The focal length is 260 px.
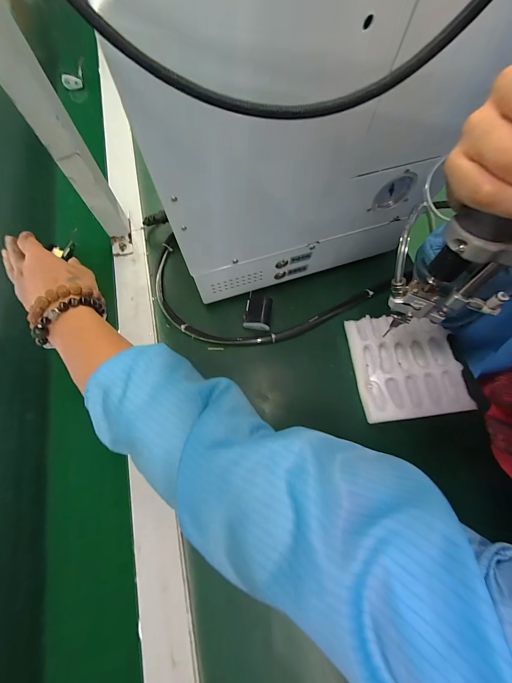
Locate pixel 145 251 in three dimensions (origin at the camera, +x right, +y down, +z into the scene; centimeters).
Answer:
(-17.3, -14.0, 40.3)

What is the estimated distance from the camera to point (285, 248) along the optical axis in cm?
30.3

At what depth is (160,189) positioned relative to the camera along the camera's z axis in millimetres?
188

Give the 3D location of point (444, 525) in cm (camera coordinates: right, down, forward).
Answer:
(8.8, 8.6, 12.0)

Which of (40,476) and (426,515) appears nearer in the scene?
(426,515)

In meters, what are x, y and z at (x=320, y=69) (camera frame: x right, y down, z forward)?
(0.038, -0.160, 0.152)

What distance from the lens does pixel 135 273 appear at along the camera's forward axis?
15.44 inches

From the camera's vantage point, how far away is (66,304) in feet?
0.88

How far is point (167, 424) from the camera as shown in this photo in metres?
0.18

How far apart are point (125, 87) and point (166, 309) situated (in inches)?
10.20

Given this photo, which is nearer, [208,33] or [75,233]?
[208,33]

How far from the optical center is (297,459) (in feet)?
0.52

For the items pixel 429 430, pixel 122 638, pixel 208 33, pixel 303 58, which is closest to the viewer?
pixel 208 33

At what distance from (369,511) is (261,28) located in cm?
25.0

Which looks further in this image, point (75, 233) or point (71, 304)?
point (75, 233)

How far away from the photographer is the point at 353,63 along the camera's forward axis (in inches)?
6.10

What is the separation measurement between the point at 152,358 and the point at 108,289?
26.4 centimetres

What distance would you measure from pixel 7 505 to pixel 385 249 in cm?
77.8

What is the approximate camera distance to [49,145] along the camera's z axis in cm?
27.6

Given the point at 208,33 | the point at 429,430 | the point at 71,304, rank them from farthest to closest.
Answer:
the point at 429,430 > the point at 71,304 > the point at 208,33

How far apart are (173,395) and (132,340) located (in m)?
0.19

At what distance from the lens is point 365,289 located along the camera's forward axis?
376mm

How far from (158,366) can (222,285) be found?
0.507 feet
